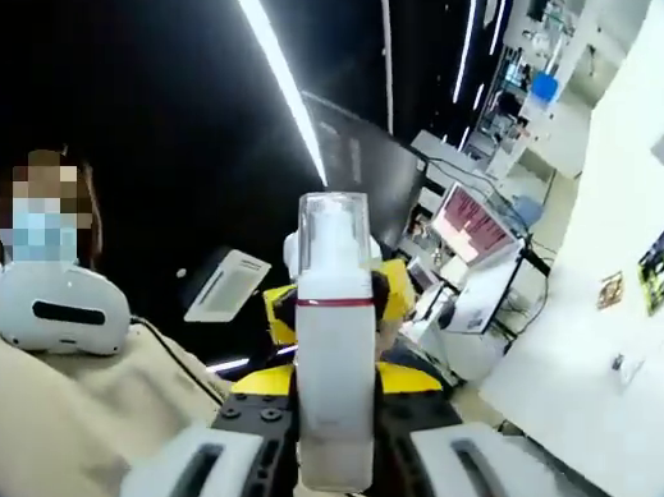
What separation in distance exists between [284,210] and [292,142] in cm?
85.6

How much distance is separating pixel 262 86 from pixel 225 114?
1.265 feet

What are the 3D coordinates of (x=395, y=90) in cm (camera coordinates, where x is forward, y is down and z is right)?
(332.1, -229.3, 91.5)

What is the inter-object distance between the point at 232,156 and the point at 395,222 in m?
1.782

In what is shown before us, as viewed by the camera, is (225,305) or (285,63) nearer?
(285,63)

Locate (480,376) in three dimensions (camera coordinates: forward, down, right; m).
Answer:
(1.615, 0.957, 1.099)

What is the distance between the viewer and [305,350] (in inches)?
3.45

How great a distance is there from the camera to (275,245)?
3396 mm

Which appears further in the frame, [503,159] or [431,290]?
[503,159]

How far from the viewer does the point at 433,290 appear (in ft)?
5.253

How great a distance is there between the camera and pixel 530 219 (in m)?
2.820

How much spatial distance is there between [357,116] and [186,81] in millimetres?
1563

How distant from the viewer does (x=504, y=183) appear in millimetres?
3050

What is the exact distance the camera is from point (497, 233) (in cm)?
60.2

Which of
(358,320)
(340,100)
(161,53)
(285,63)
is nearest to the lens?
(358,320)

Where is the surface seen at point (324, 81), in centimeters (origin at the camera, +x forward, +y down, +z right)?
(239.1, -173.0, -8.6)

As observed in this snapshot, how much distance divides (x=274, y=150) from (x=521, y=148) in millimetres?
2865

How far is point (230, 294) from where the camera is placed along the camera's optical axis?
286.3 cm

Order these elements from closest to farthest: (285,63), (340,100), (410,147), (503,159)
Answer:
(410,147)
(285,63)
(340,100)
(503,159)

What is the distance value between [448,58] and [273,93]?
3688 millimetres

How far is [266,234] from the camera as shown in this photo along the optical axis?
10.201 feet

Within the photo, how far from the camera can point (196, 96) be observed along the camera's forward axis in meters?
1.495

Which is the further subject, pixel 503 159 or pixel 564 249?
pixel 503 159
